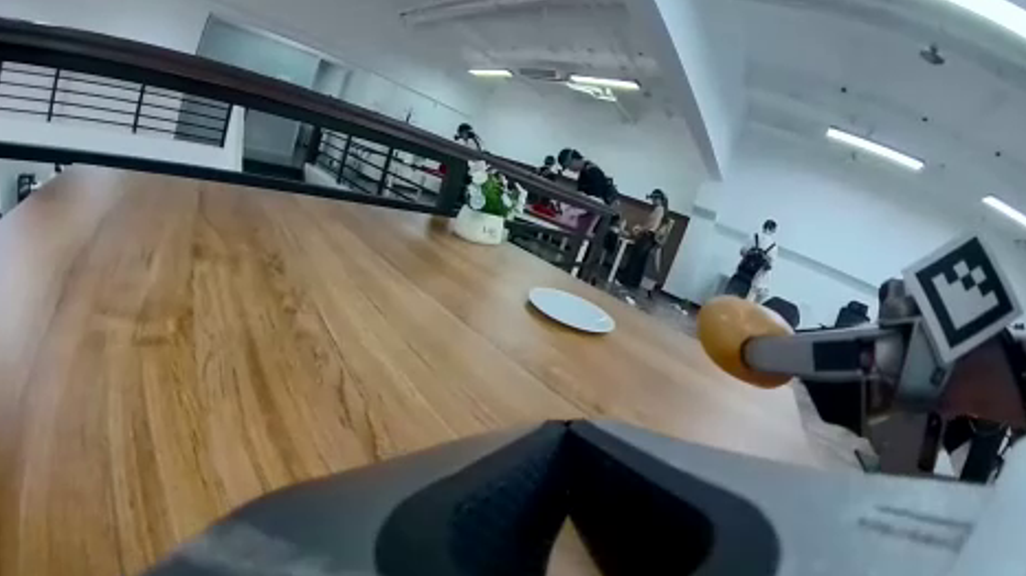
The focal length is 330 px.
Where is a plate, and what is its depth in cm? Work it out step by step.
Location: (572, 311)
Edges: (531, 294), (613, 330)
Apparent size = √((613 - 531)² + (330 - 294)²) = 90 px
Actual size ≈ 14.9 cm
Depth = focal length × actual size / apparent size = 330 × 14.9 / 90 = 54.6 cm
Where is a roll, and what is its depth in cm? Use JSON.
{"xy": [737, 337], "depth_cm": 22.7}
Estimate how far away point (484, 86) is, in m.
5.936
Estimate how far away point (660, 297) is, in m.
4.969
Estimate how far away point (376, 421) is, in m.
0.195
